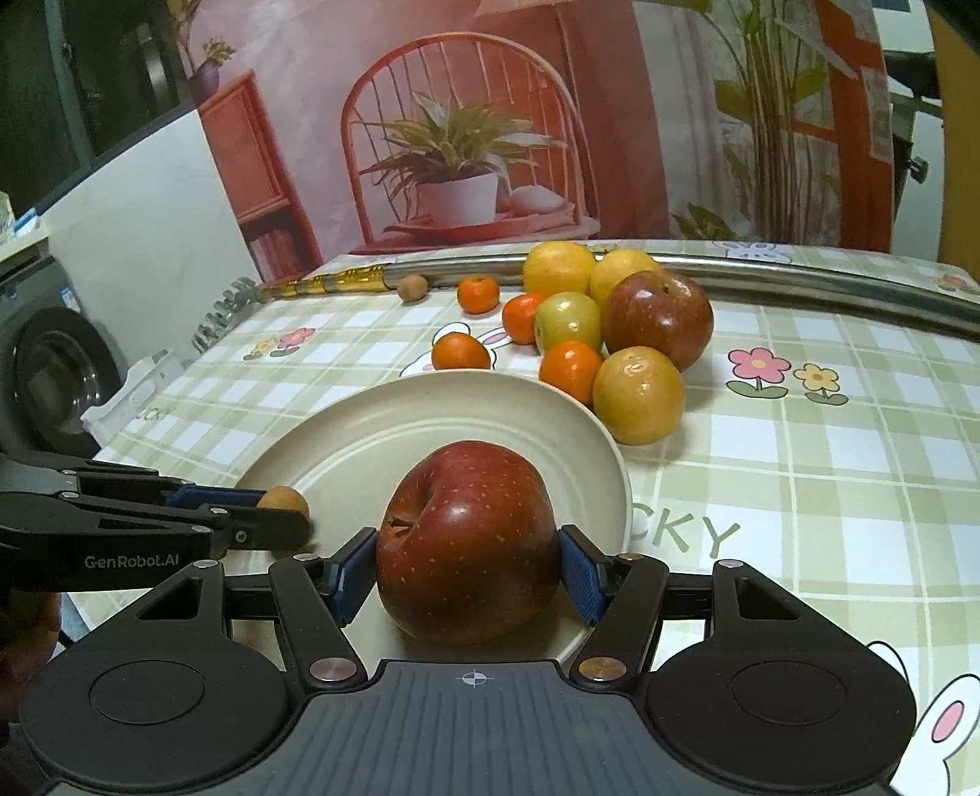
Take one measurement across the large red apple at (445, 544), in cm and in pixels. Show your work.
Actual span ≈ 5.1 cm
Edge pixels: (377, 552), (557, 532)
Span in pixels = √((557 - 377)² + (552 - 532)²) = 181 px
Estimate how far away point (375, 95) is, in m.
0.601
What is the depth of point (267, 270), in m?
0.912
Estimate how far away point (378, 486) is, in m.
0.240
